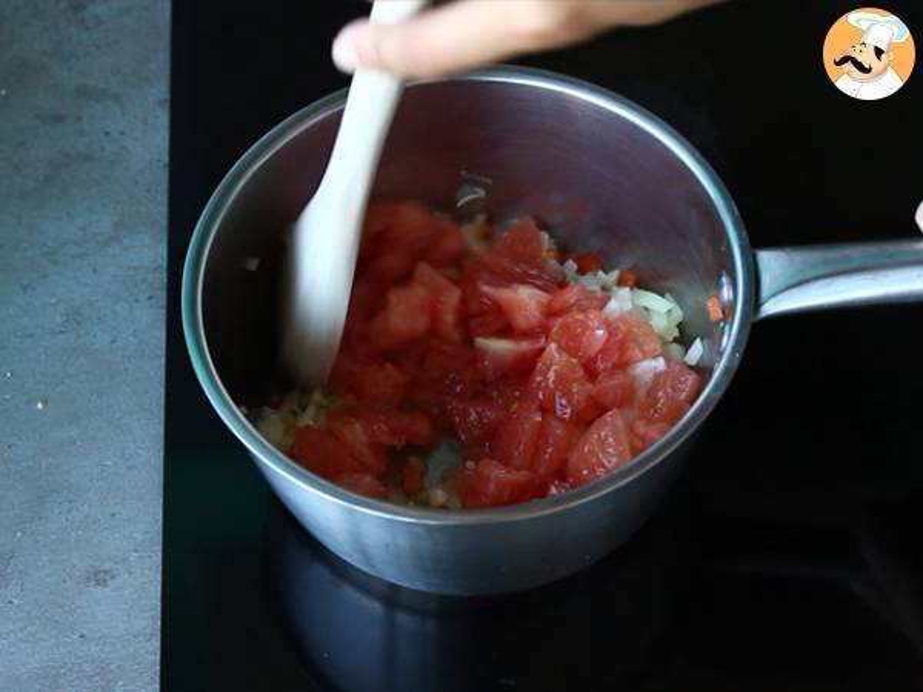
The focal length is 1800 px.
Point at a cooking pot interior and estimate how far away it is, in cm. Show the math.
Location: (516, 173)
Edge pixels: (216, 237), (709, 186)
Apparent span = √((709 − 216)² + (237 − 186)²) = 496 px
True span ≈ 14.5 cm
Depth = focal length × true span / apparent span = 1800 × 14.5 / 496 = 52.6 cm
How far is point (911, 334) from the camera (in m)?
0.539
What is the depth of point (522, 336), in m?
0.531
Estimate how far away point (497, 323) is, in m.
0.535
